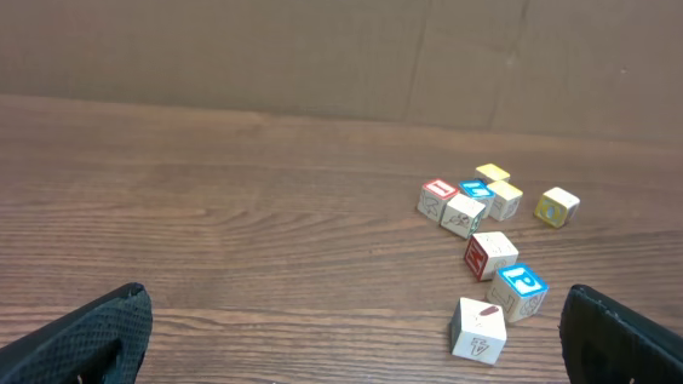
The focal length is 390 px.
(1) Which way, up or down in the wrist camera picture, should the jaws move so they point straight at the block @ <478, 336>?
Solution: Needs to go down.
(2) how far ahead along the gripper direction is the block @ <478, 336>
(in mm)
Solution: That'd be 116 mm.
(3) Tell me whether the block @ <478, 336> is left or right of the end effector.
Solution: Pretty sure it's right.
